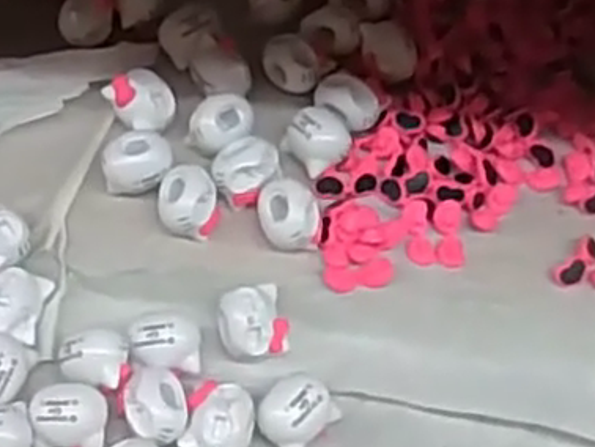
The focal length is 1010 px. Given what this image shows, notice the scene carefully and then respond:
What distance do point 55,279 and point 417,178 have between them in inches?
5.49

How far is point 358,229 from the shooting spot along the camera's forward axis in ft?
1.22

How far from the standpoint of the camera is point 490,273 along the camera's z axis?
0.38m

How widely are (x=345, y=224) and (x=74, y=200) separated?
0.10 meters

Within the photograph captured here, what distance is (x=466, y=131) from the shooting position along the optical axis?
15.92 inches

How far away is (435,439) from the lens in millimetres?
356

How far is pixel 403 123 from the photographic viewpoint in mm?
401

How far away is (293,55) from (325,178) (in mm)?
54

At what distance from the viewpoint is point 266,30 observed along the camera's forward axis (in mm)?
426

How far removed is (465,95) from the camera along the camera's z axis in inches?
16.07

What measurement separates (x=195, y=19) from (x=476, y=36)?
0.11 metres

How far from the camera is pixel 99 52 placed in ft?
1.31

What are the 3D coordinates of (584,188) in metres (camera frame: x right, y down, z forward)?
(0.106, -0.014, 0.399)

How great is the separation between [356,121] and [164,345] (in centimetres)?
11.5

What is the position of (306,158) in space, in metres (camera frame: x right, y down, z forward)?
(0.003, -0.025, 0.384)

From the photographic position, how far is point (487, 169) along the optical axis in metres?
0.40

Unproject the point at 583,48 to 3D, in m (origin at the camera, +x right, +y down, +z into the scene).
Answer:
(0.117, -0.073, 0.439)

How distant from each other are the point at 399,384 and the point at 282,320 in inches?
1.83
